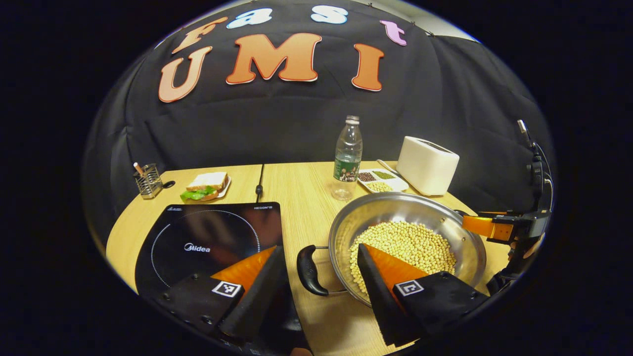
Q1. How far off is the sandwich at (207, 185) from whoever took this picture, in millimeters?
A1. 357 mm.

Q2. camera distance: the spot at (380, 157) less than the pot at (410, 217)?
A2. No.

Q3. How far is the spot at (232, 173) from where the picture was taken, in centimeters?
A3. 52.5 cm.

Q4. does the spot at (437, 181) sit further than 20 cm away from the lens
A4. Yes.

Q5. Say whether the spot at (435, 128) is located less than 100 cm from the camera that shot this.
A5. Yes.

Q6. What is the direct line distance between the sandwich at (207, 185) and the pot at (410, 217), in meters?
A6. 0.506 m.

